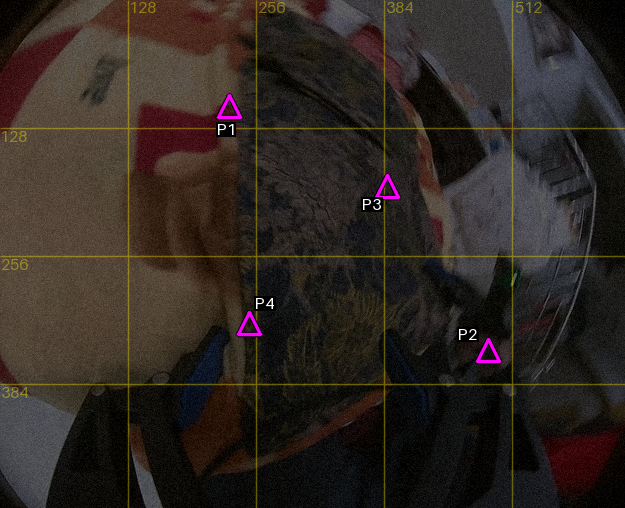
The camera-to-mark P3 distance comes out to 310 mm.
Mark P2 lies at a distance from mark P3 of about 296 mm.
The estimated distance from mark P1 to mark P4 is 158 mm.
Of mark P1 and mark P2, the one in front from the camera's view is mark P1.
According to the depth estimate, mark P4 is 115 mm from the camera.
